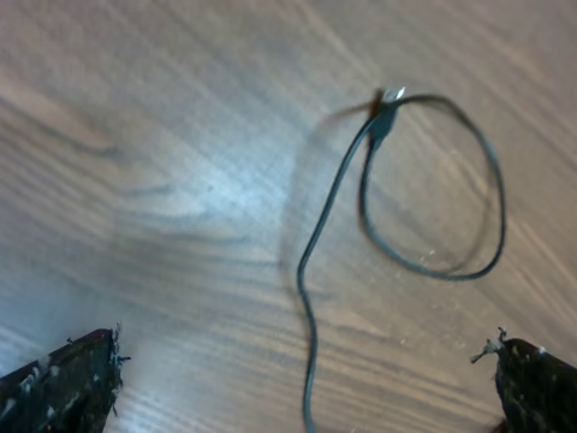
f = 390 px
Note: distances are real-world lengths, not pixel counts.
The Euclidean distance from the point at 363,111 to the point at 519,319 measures 10.2 inches.
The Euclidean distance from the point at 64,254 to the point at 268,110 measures 6.2 inches.
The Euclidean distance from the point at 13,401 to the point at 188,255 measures 7.9 inches.
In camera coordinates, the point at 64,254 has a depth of 9.5 inches.
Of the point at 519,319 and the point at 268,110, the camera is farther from the point at 519,319.
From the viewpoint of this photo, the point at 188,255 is 10.4 inches away.
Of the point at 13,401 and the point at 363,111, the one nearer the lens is the point at 13,401.
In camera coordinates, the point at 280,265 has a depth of 11.3 inches.
